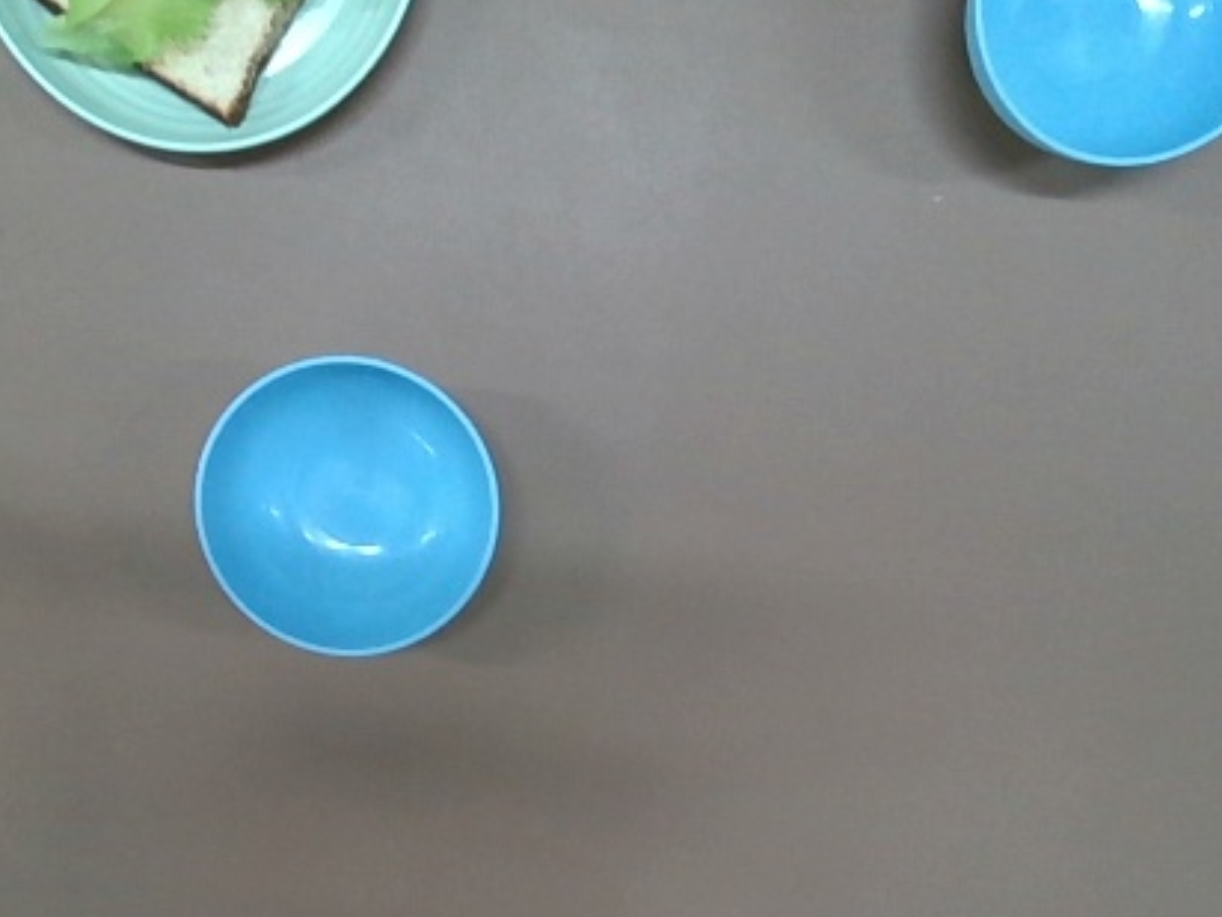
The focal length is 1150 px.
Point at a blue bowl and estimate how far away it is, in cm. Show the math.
Position in the image: (342, 482)
Edge pixels: (197, 505), (499, 505)
Apparent size = 499 − 197 = 302 px
Actual size ≈ 13.6 cm
Depth = focal length × actual size / apparent size = 1150 × 13.6 / 302 = 51.8 cm
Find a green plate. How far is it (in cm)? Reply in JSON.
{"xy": [348, 16], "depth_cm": 50.7}
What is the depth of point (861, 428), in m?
0.551
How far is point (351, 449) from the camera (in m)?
0.550
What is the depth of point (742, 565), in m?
0.568
